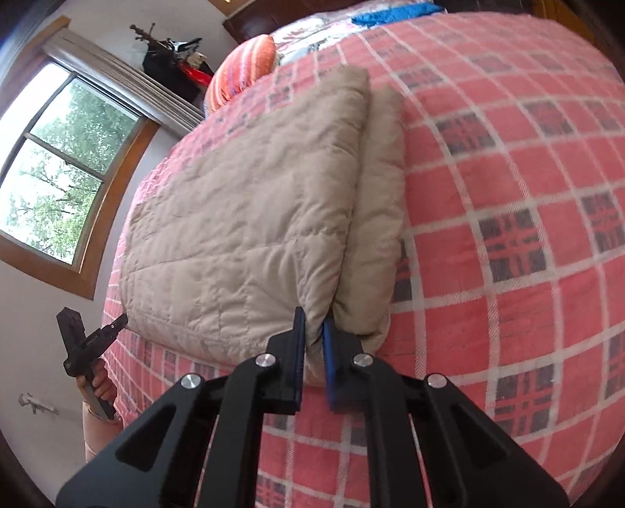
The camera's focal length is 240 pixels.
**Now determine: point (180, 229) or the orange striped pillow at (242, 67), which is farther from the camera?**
orange striped pillow at (242, 67)

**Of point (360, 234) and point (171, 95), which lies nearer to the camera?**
point (360, 234)

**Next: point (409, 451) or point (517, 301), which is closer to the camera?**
point (409, 451)

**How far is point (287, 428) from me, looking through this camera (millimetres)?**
145

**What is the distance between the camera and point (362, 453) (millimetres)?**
112

